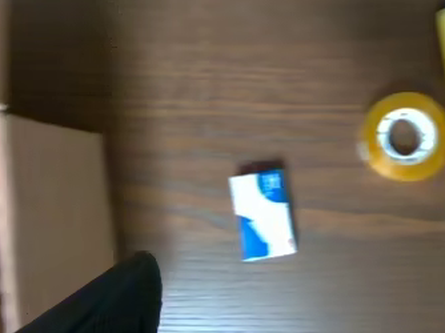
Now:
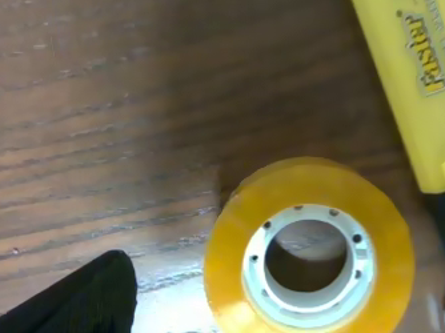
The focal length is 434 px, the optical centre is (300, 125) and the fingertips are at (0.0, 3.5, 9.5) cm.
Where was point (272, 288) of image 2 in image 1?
[389, 146]
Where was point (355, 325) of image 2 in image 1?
[422, 164]
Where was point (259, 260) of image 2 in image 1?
[383, 134]
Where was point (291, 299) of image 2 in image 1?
[397, 151]
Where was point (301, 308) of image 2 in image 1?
[401, 155]
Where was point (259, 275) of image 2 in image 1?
[383, 140]
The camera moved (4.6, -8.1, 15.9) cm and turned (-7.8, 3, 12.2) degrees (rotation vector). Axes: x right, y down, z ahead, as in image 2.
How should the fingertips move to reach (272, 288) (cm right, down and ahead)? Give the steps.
Match in image 1: (389, 146)
Lens distortion: small
With the camera's turn undone = (389, 146) rotated by (7.8, -3, -12.2) degrees = (362, 70)
Disparity in y = 70 - 288 = -218 px
Pixels from centre = 70 - 125 = -55 px
Depth = (focal length * move down - pixels from centre * move ahead) / disparity = (434 * (-8.1) - (-55) * 15.9) / (-218) = (-3515.4 - (-874.5)) / (-218) = -2640.9 / (-218) = 12.1 cm
Right of the camera = (x - centre x) * depth / focal length = (272 - 300) * 12.1 / 434 = -0.8 cm
Down from the camera = (y - centre y) * depth / focal length = (288 - 125) * 12.1 / 434 = 4.5 cm
Offset = (right, down, depth) - fingertips = (-0.8, 4.5, 12.1) - (0.0, 3.5, 9.5) = (-0.8, 1.0, 2.6) cm
Is that point where the fingertips would close? no
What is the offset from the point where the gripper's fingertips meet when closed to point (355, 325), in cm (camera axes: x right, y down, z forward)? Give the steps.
Match in image 1: (422, 164)
Lens distortion: small
With the camera's turn undone = (422, 164) rotated by (7.8, -3, -12.2) degrees = (397, 81)
Disparity in y = 81 - 325 = -244 px
Pixels from centre = 81 - 125 = -44 px
Depth = (focal length * move down - pixels from centre * move ahead) / disparity = (434 * (-8.1) - (-44) * 15.9) / (-244) = (-3515.4 - (-699.6)) / (-244) = -2815.8 / (-244) = 11.5 cm
Right of the camera = (x - centre x) * depth / focal length = (355 - 300) * 11.5 / 434 = 1.5 cm
Down from the camera = (y - centre y) * depth / focal length = (325 - 125) * 11.5 / 434 = 5.3 cm
Offset = (right, down, depth) - fingertips = (1.5, 5.3, 11.5) - (0.0, 3.5, 9.5) = (1.5, 1.8, 2.0) cm
Is that point where the fingertips would close? no
